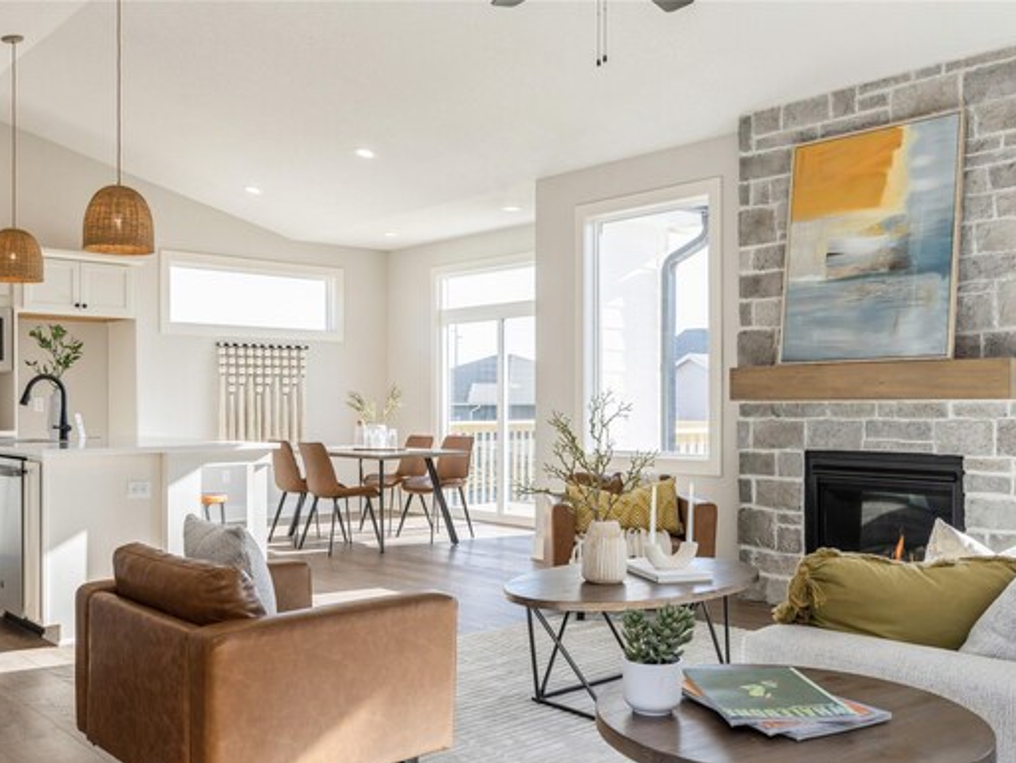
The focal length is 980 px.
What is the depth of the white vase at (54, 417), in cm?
581.2
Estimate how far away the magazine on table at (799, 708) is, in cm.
168.7
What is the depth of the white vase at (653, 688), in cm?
170.6
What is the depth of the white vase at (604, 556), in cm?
360.0
